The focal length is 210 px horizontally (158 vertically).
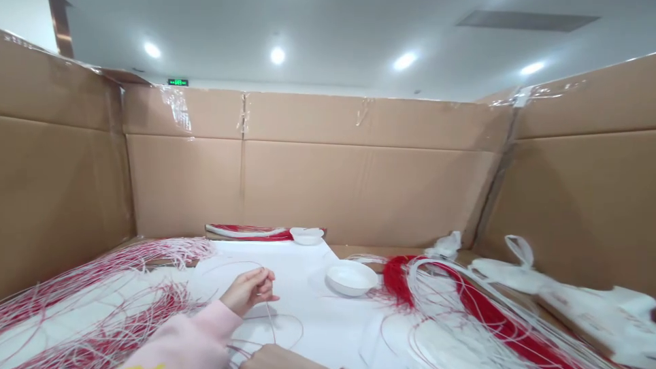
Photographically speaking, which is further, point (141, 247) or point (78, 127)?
point (141, 247)

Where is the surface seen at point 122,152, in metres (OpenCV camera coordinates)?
(-0.599, -0.130, 0.519)

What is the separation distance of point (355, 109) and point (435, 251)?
0.641 m

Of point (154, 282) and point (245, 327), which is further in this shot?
point (154, 282)

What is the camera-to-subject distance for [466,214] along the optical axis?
2.790 feet

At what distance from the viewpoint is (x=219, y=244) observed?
613 millimetres

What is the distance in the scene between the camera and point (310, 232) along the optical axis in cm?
74.0

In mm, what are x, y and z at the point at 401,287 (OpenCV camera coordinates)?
(168, 326, 540)

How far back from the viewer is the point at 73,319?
0.254 metres

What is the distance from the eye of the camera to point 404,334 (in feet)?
1.301

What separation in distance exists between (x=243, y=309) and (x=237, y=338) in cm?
9.5

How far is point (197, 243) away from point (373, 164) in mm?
632

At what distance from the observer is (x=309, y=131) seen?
65.4cm

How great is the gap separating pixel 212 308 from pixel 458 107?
0.892m

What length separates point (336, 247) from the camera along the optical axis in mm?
751

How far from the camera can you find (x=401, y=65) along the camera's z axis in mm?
4191

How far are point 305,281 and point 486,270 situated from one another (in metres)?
0.529

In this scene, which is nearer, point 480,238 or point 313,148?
point 313,148

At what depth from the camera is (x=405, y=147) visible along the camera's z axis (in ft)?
2.424

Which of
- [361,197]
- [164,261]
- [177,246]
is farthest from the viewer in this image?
[361,197]

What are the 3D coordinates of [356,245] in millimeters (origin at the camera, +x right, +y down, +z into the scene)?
(97, 293, 795)

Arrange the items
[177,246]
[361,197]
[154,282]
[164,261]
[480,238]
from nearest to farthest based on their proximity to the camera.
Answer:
[154,282] → [164,261] → [177,246] → [361,197] → [480,238]

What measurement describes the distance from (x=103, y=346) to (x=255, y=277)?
251 mm
